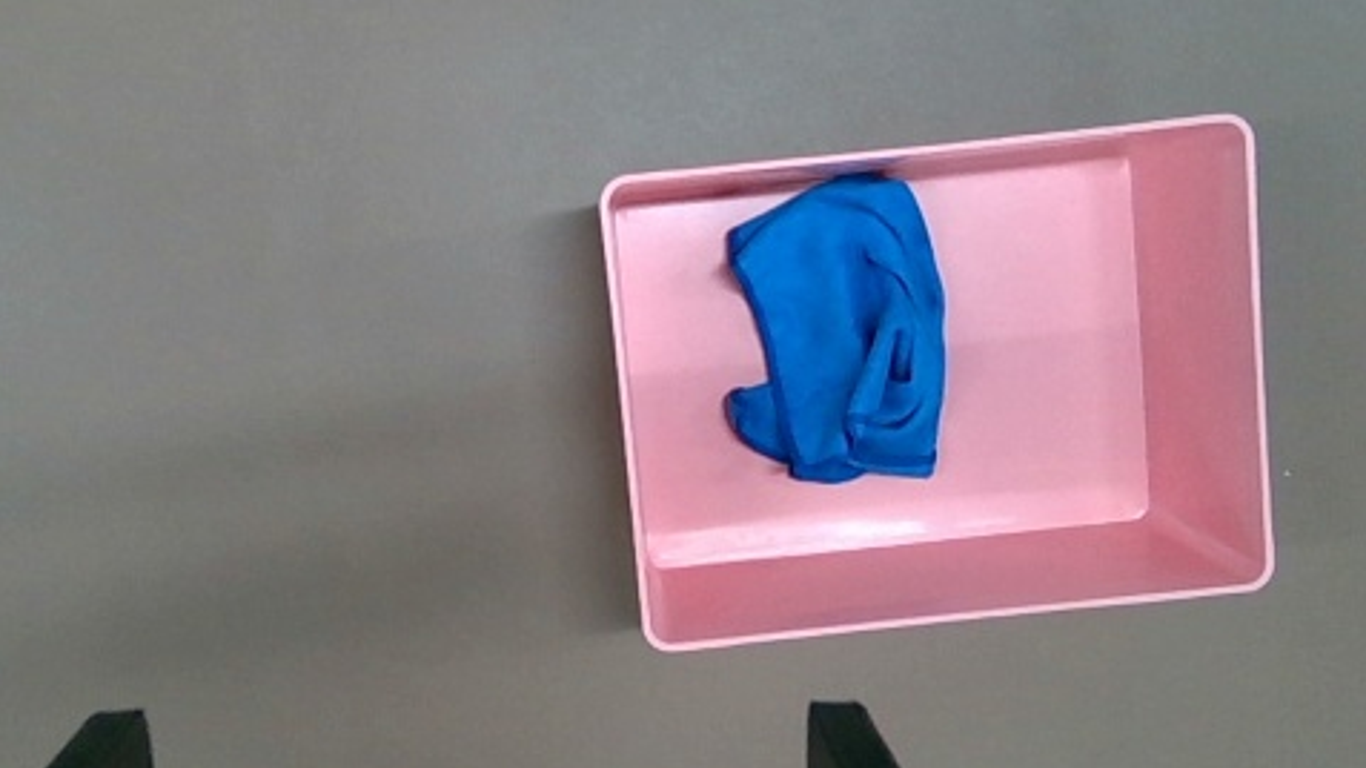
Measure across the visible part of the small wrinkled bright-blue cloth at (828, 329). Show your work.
Actual size ≈ 10.1 cm
Opposite edges: (757, 329), (943, 329)
Size in pixels = 943 − 757 = 186 px
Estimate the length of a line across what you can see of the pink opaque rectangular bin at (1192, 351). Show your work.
Actual size ≈ 33.4 cm
Opposite edges: (622, 416), (1260, 351)
Size in pixels = √((1260 − 622)² + (416 − 351)²) = 641 px
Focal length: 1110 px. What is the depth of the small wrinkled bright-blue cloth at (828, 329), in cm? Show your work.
Distance from the camera = focal length × actual size / size in pixels = 1110 × 10.1 / 186 = 60.3 cm
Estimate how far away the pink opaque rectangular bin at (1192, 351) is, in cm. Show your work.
Distance from the camera = focal length × actual size / size in pixels = 1110 × 33.4 / 641 = 57.8 cm
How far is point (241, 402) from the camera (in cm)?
65.3
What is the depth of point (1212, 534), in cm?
60.2
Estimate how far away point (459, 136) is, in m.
0.638
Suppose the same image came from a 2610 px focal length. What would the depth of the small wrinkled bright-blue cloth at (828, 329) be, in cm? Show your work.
Distance from the camera = focal length × actual size / size in pixels = 2610 × 10.1 / 186 = 141.7 cm
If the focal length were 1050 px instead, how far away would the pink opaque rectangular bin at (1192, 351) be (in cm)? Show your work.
Distance from the camera = focal length × actual size / size in pixels = 1050 × 33.4 / 641 = 54.7 cm
